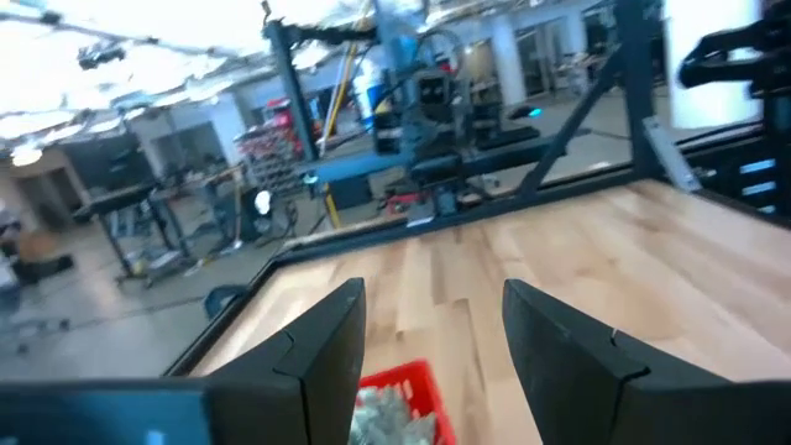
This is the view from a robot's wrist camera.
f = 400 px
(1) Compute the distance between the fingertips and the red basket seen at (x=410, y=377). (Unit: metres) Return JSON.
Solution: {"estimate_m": 0.194}
